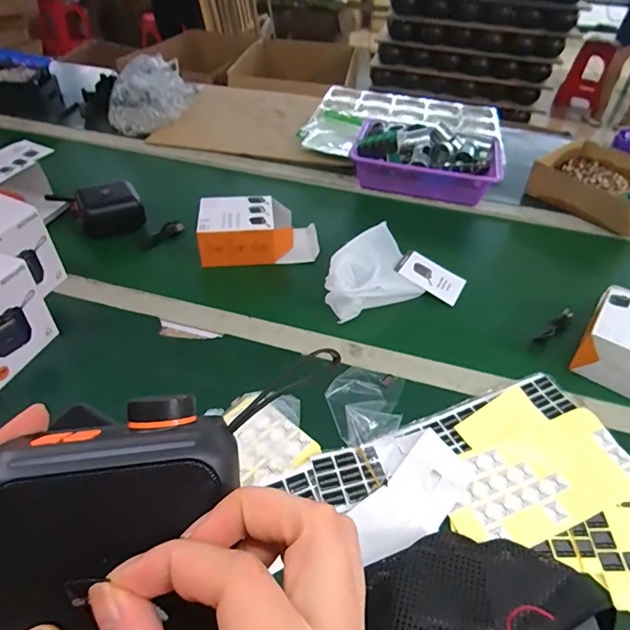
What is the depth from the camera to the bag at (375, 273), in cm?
63.5
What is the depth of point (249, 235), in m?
0.67
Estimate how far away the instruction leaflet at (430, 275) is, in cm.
66.9
